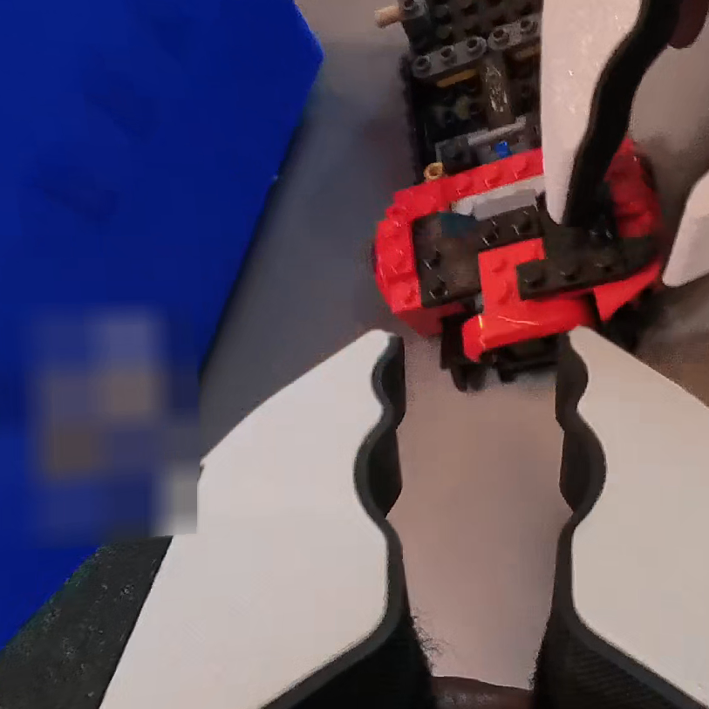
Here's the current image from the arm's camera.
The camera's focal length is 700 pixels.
What depth does the camera see the surface at 671,562 at in metres?
Maybe 0.072 m.

Does the camera see the surface at 548,568 from a shorter distance than the surface at 404,434? Write 1 for yes and 0 for no.
1

Compute the depth of the surface at 488,153 in camera coordinates. Give it in metres.
Looks like 0.194 m.

In this picture, how far from the camera is the surface at 514,459 in metres?
Roughly 0.172 m.

Tell me how far into the scene the surface at 193,68 sits, measured from the camera. Give it in metres.
It's roughly 0.191 m from the lens.

Tell me how far into the scene the surface at 367,297 sits, measured from the camera. Give it in metres.
0.209 m or so.

Give an estimate of the distance between the surface at 488,153 and the surface at 367,297. Give it in metres.
About 0.053 m.

Calculate the distance from the surface at 514,459 to the surface at 404,434. Give it in metres.
~0.032 m

